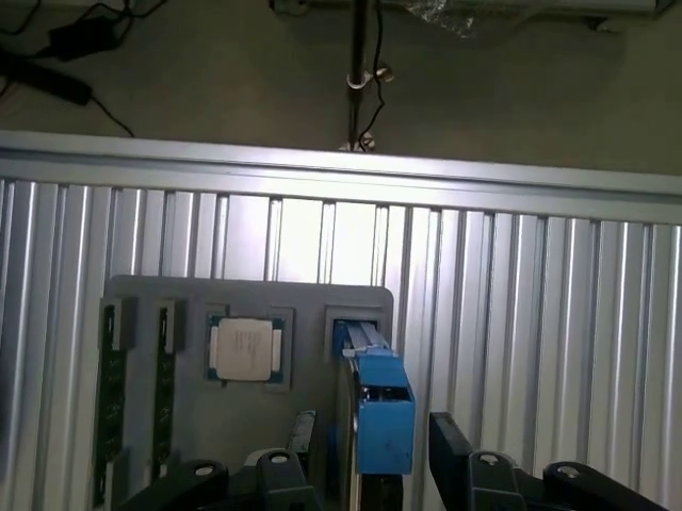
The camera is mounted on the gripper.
(1) At what distance from the camera does the spot at (33, 281) appear?
Solution: 0.306 m
(2) Am I right that the small square silver chip located at (246, 349) is closer to the camera than the spot at (244, 120), or not?
Solution: Yes
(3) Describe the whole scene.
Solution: A grey board holding a square silver chip, two long green strips and a blue object sits on a ridged, silvery surface. Black gripper parts reach in from the bottom edge. Beyond the surface is a dim, plain background with black cables and a thin upright pole.
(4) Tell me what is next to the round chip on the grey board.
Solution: The chip is square, not round; green strips are to its left and a blue object is to its right.
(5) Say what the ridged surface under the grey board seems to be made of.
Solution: It seems to be made of metal, probably aluminium.
(6) Looking at this photo, would you say the spot at (141, 178) is nearer to the camera than the spot at (619, 115)?
Solution: Yes
